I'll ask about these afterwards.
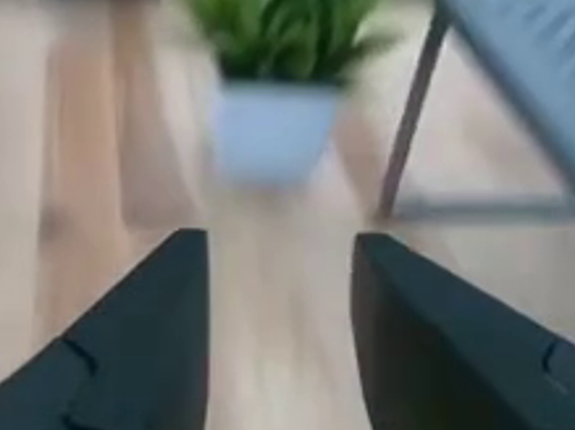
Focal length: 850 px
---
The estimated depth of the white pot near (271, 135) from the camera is 0.462 m.
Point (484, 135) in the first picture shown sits 0.574 m from the camera.
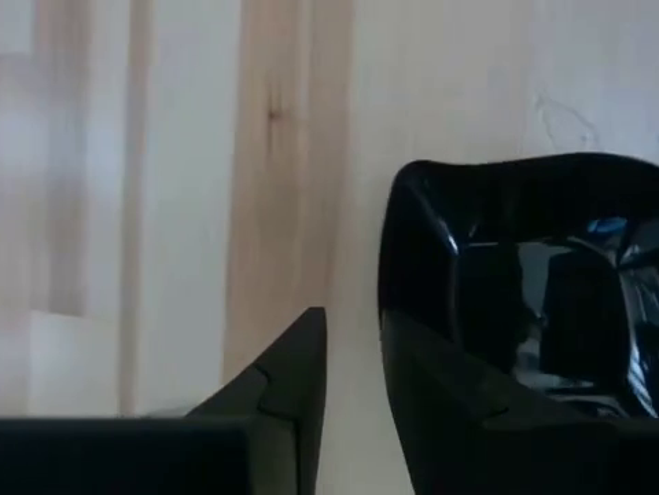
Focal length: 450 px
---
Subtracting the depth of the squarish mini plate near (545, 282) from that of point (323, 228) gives 0.021 m.
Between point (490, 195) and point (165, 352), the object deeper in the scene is point (165, 352).
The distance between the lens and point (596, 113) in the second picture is 0.123 m.
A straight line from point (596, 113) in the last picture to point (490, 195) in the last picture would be 0.037 m long.
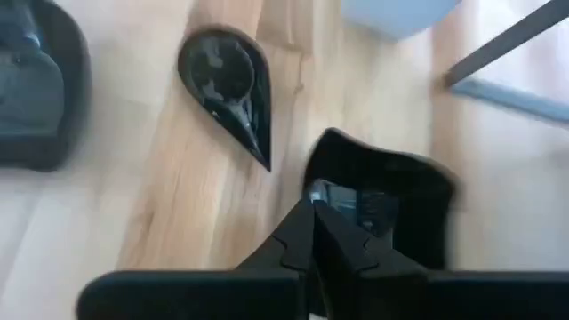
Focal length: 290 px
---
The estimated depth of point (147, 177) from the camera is 0.158 m.
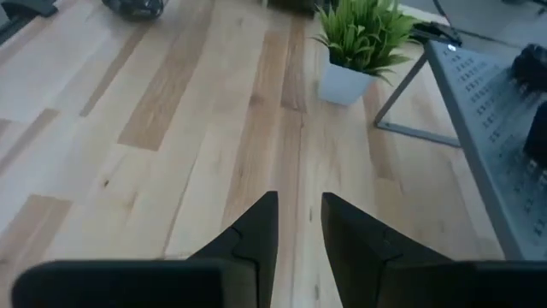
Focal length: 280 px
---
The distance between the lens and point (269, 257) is 0.073 m.
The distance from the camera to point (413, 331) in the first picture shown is 0.085 m.
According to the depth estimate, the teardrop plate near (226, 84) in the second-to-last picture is 0.166 m from the camera.
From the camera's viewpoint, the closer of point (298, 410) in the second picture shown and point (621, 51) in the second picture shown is point (298, 410) in the second picture shown.
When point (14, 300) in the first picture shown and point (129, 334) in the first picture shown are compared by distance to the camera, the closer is point (129, 334) in the first picture shown.
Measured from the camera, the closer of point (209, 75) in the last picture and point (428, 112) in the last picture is point (209, 75) in the last picture.
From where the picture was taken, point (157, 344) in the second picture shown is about 0.161 m away.
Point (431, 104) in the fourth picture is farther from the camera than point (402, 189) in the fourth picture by 0.127 m.
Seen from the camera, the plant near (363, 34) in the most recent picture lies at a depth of 0.330 m.
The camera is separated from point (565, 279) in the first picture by 0.474 m.
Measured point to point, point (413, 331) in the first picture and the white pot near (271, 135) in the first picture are 0.381 m apart.
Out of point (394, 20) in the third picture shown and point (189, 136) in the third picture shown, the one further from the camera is point (394, 20) in the third picture shown.
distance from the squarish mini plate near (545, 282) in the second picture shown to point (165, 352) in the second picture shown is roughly 0.128 m
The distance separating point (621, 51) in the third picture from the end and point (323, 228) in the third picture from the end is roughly 0.095 m.
